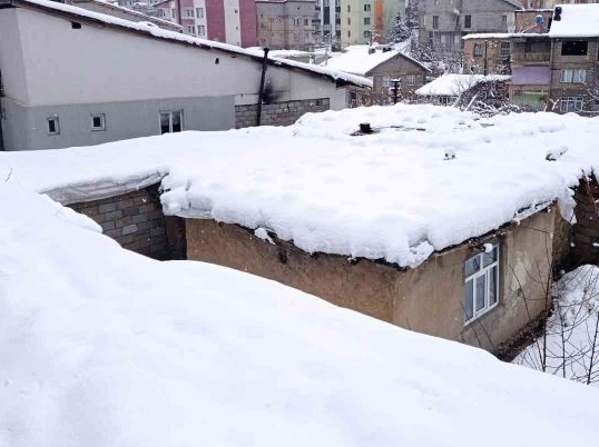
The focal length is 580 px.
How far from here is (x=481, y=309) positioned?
8226 millimetres

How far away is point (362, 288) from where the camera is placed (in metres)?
6.86

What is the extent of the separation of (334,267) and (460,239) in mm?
1551

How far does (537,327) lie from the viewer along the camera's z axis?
940 centimetres

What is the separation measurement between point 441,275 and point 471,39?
3974 centimetres

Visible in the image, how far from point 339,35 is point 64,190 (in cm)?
6565

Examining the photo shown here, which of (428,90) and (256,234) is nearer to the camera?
(256,234)

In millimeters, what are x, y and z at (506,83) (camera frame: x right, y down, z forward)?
(14401, -9730, 38920)

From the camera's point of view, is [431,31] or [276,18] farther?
[276,18]

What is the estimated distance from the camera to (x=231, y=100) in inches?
637

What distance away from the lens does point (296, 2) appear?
63.4m

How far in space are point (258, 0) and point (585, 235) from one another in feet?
199

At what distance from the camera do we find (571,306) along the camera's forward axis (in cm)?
947

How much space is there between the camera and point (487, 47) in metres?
41.9

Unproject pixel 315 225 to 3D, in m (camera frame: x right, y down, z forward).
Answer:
(0.20, 0.02, 6.82)

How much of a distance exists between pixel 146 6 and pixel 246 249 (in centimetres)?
6655

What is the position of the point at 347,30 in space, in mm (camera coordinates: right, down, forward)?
(5737, -22867, 67172)

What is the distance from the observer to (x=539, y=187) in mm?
8129

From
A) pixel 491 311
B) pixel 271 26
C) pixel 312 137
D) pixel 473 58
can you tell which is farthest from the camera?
pixel 271 26

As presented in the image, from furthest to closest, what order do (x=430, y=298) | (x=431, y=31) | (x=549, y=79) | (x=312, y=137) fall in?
(x=431, y=31) → (x=549, y=79) → (x=312, y=137) → (x=430, y=298)

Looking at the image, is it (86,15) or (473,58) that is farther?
(473,58)

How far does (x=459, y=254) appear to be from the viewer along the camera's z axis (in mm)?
7481

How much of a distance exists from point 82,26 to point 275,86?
5.46 meters
